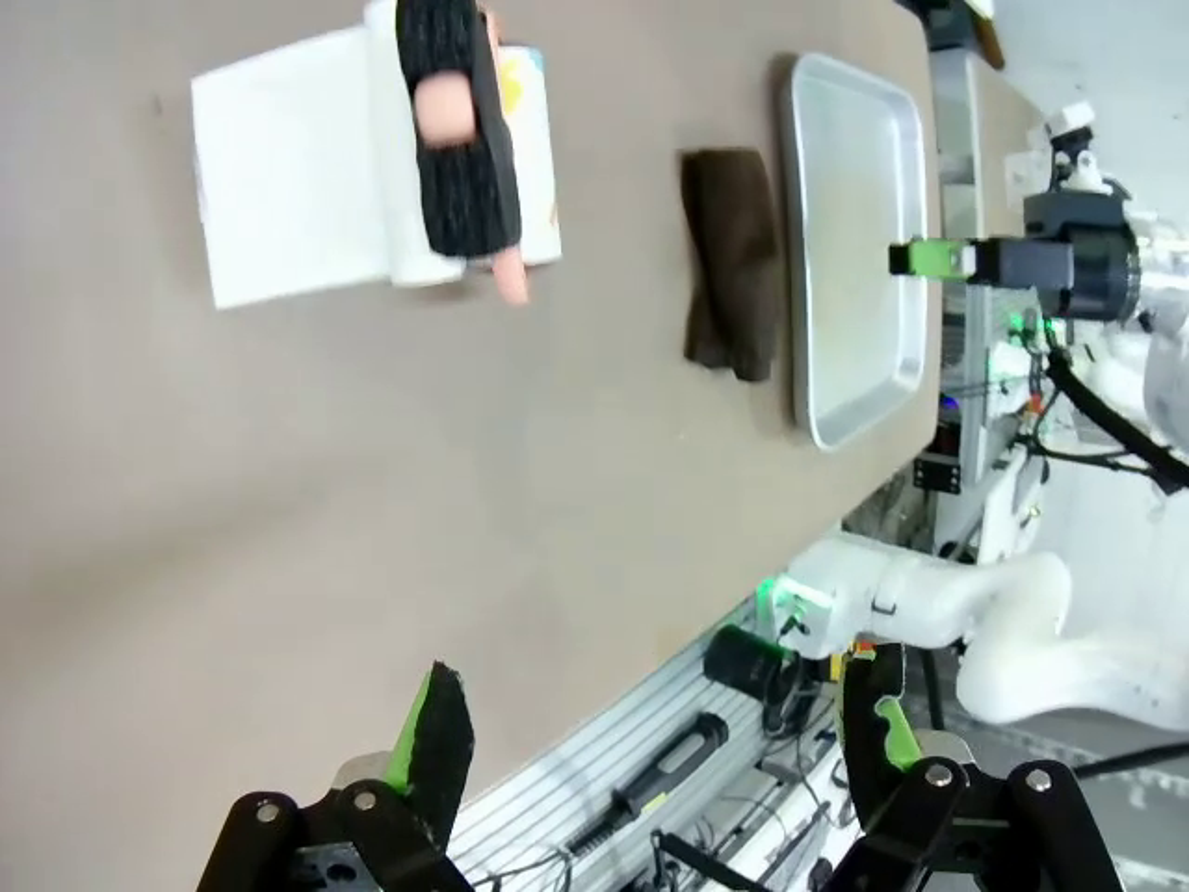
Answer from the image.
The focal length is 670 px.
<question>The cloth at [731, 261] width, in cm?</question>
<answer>6.0 centimeters</answer>
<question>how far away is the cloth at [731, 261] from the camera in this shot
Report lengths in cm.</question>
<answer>44.5 centimeters</answer>
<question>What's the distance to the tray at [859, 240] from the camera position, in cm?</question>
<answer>62.3 centimeters</answer>
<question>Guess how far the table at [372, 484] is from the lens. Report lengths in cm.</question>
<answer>32.2 centimeters</answer>
